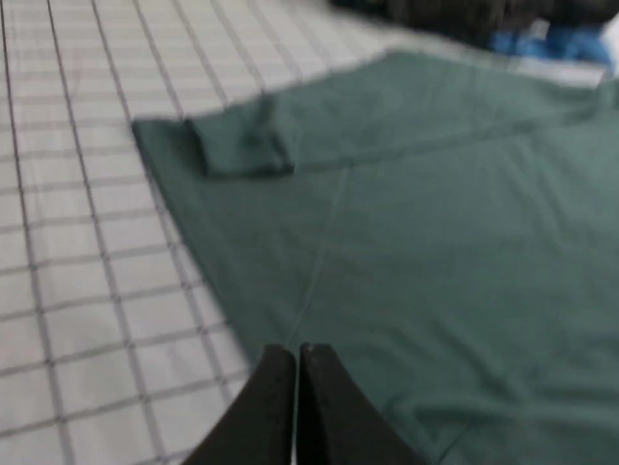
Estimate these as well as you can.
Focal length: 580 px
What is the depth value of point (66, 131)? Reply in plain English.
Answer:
Point (66, 131) has a depth from the camera of 19.2 inches.
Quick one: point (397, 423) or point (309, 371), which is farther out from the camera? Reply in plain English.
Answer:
For point (309, 371) versus point (397, 423), the deeper object is point (397, 423).
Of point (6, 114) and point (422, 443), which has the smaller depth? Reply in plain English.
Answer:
Comparing point (6, 114) and point (422, 443), the smaller distance from the camera belongs to point (422, 443).
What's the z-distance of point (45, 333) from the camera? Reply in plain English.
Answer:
The z-distance from the camera to point (45, 333) is 14.1 inches.
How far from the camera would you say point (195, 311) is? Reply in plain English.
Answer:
Along the camera's viewing axis, point (195, 311) is 15.4 inches out.
